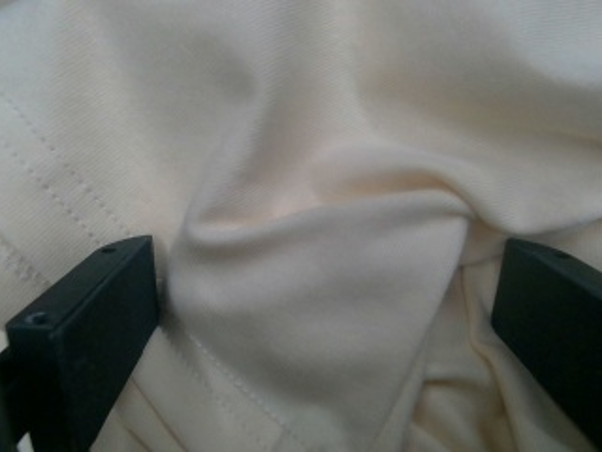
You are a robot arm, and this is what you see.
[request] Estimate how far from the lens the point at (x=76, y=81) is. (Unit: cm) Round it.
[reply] The point at (x=76, y=81) sits about 9 centimetres away.
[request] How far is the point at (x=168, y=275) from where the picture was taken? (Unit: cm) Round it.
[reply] Estimated at 9 centimetres.
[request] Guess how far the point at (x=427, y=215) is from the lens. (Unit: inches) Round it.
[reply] 3 inches from the camera.
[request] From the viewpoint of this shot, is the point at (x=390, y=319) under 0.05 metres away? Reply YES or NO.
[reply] NO.
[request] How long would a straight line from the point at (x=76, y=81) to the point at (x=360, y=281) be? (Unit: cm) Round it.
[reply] Best guess: 7 centimetres.
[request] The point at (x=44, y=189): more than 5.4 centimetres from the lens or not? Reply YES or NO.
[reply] YES.
